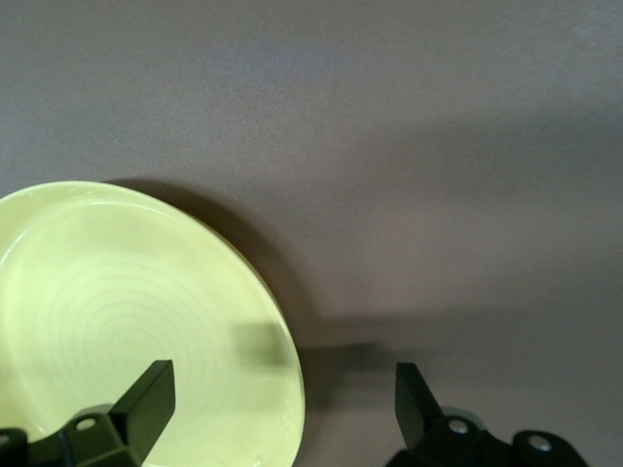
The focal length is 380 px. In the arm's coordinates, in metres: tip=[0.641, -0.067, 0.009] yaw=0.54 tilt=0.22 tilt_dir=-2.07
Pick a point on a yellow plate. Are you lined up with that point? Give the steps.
Yellow plate: at (117, 321)
Spot straight below the gripper: (290, 369)
Gap right in the image ≈ -0.089 m
Gap up in the image ≈ 0.013 m
Image right, in the arm's axes = (cos(yaw), sin(yaw)) = (cos(0.54), sin(0.54)) = (0.858, 0.514)
Image up, in the arm's axes = (-sin(yaw), cos(yaw)) = (-0.514, 0.858)
Move = gap right · image right + gap up · image up = -0.089 · (0.858, 0.514) + 0.013 · (-0.514, 0.858) = (-0.083, -0.035) m
Goal = tip + move = (0.641, -0.067) + (-0.083, -0.035) = (0.558, -0.102) m
Length of the move = √((-0.083)² + (-0.035)²) = 0.090 m
Lined up (within 0.02 m)? 0.090 ≥ 0.02, so no
